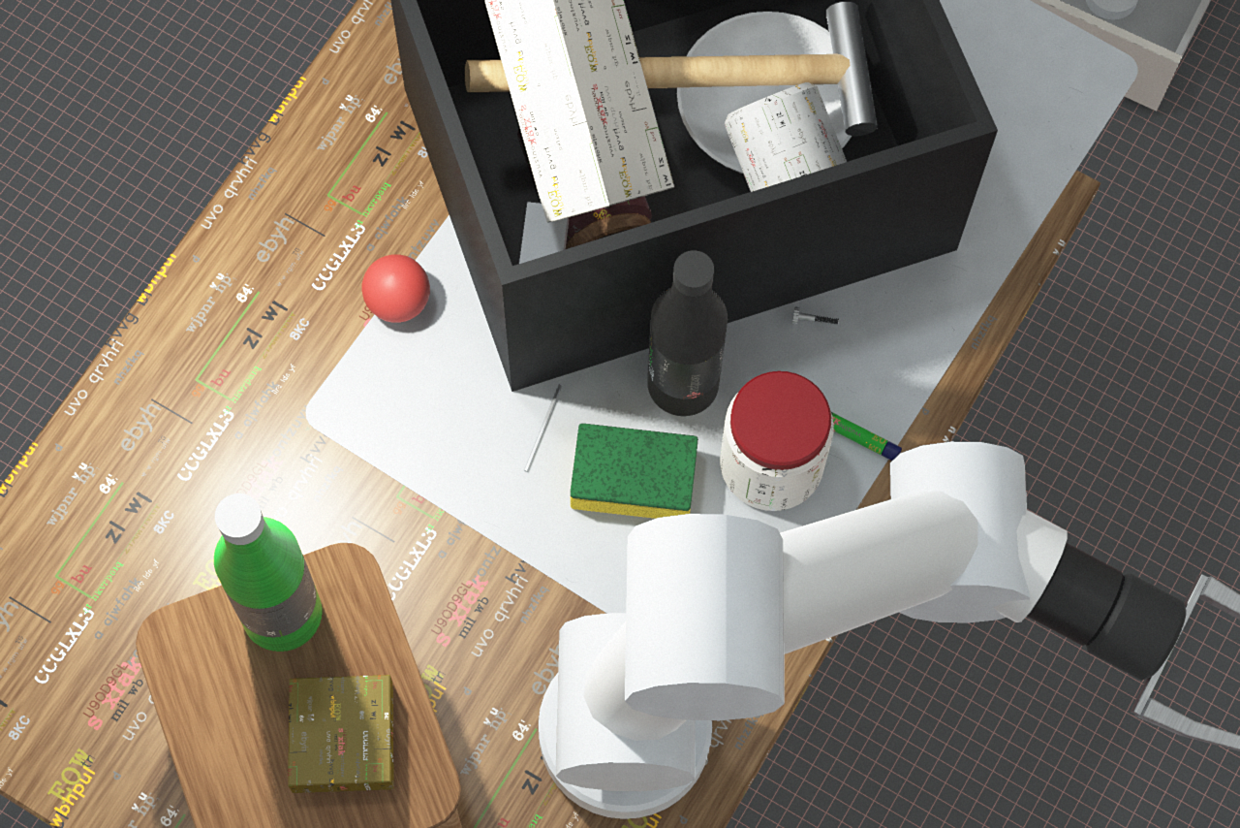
depth of the ball at (395, 288)
[1] 1.28 m
[2] 1.94 m
[2]
Estimate how far from the lens the sponge at (633, 471) is.
[1] 3.32 m
[2] 1.91 m
[3] 10.05 m
[4] 5.78 m
[2]
Say the depth of the bottle at (687, 338).
[1] 1.05 m
[2] 3.17 m
[3] 0.60 m
[4] 1.82 m
[4]
